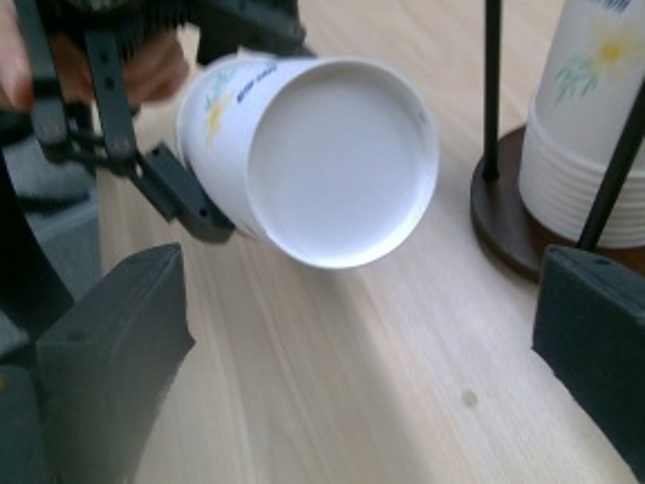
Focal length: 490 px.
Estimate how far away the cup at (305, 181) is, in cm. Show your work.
True size ≈ 4.8 cm
Edges: (302, 260), (311, 58)
Size in the image = √((311 − 302)² + (260 − 58)²) = 202 px
Distance from the camera = focal length × true size ÷ size in the image = 490 × 4.8 ÷ 202 = 11.6 cm
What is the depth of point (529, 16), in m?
0.336
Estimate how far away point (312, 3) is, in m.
0.416
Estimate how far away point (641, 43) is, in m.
0.143
